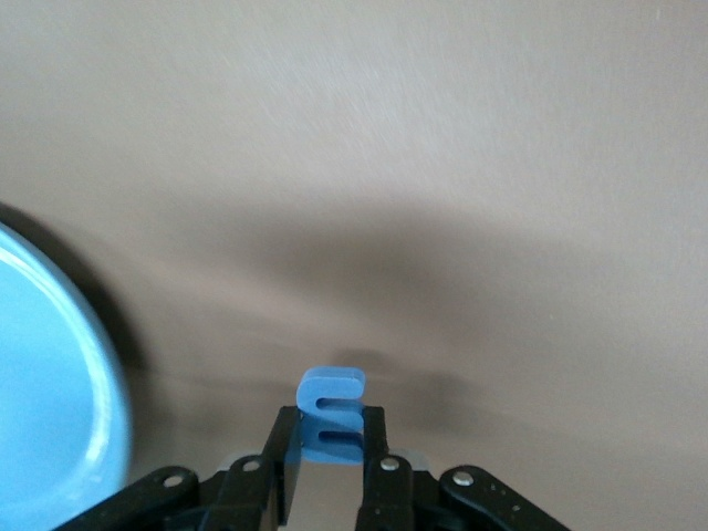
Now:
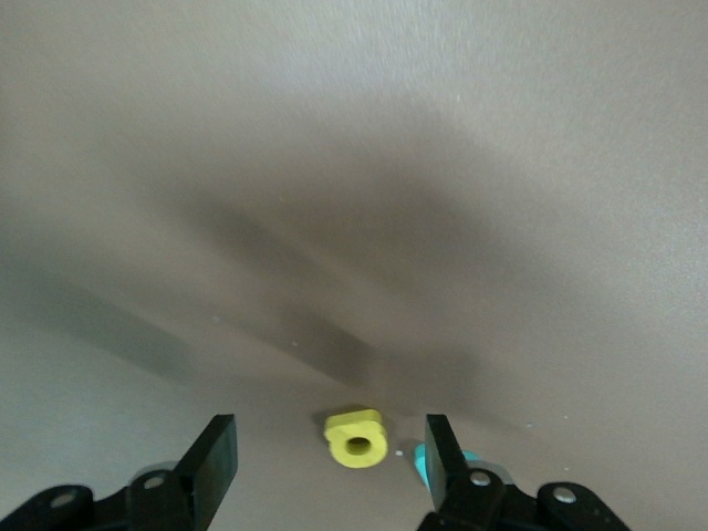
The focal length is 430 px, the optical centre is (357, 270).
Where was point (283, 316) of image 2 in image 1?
hidden
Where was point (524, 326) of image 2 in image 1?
[654, 466]
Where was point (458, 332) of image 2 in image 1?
[598, 481]
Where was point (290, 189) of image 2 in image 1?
[443, 405]
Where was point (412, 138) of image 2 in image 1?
[526, 352]
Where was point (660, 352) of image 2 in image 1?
out of view
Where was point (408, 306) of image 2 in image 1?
[552, 469]
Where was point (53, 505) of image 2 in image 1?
on the gripper
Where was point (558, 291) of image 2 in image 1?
[673, 433]
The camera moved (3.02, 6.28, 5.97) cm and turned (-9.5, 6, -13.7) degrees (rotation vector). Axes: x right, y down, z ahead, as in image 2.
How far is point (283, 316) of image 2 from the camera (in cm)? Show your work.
Same point in image 1: hidden, so can't triangulate
Depth by eye ≈ 16.9 cm
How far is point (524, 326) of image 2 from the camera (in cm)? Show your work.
Same point in image 1: (654, 466)
Lens distortion: small
With the camera's turn undone = (654, 466) rotated by (9.5, -6, 13.7) degrees = (536, 428)
Parallax in y = 428 − 326 = 102 px
Pixels from centre = 428 − 270 = 158 px
Depth = (focal length × move down − pixels from centre × move ahead) / parallax = (430 × 6.28 − 158 × 5.97) / 102 = (2700.4 − 943.26) / 102 = 1757.14 / 102 = 17.2 cm
